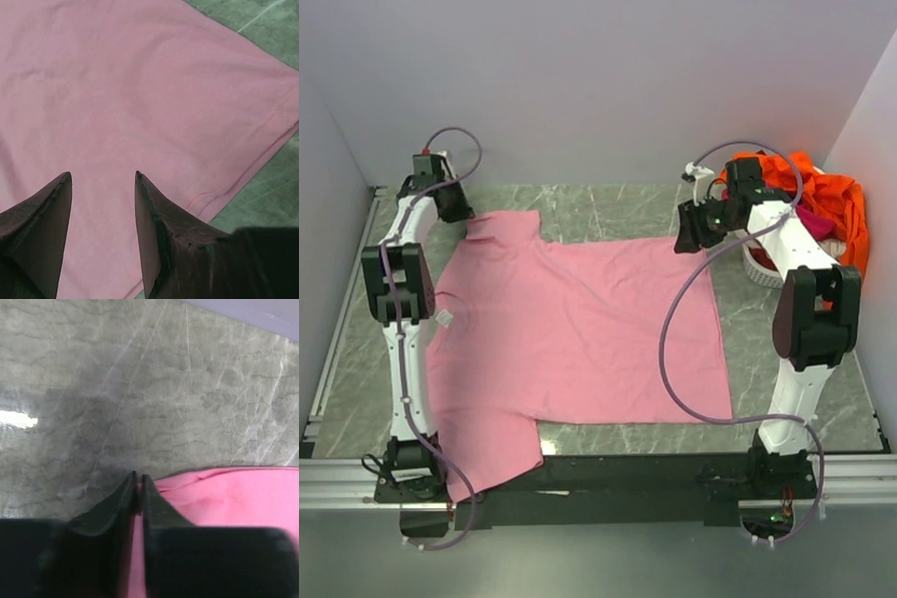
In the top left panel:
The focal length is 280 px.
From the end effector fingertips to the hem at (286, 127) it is 16.4 cm.
